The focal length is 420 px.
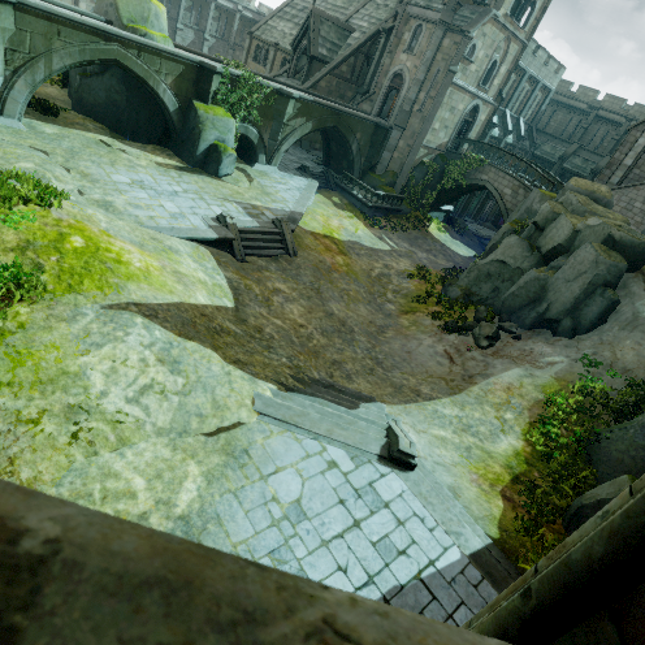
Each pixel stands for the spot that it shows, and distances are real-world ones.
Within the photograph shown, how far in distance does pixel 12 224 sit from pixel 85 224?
2028 millimetres

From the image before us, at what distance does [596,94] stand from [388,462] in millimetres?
51372

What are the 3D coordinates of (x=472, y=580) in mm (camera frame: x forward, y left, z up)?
(8506, -3019, -5178)

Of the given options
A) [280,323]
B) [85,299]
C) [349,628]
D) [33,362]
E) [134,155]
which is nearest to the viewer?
[349,628]

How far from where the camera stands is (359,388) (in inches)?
548

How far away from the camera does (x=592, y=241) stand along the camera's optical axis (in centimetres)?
1715

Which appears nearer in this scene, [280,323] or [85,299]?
[85,299]

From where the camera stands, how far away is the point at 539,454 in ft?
42.6

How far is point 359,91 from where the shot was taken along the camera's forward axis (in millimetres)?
36197

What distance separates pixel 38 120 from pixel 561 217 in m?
25.2

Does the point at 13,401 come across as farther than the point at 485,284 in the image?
No

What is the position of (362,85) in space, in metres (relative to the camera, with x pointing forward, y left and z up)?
(36.61, -3.54, 21.23)

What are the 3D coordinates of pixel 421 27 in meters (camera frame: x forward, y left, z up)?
(32.40, -7.88, 23.39)

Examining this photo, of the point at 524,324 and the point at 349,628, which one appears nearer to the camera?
the point at 349,628

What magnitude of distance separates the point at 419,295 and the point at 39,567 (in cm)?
2241

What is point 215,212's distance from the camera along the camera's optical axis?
738 inches

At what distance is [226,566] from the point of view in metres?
0.49

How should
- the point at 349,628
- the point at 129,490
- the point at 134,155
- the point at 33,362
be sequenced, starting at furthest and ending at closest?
the point at 134,155
the point at 33,362
the point at 129,490
the point at 349,628

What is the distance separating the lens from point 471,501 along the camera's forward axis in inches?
431

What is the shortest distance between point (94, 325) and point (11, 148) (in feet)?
39.2

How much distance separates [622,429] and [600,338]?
483 centimetres

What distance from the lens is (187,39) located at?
172 ft

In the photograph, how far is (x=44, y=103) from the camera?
21655 millimetres
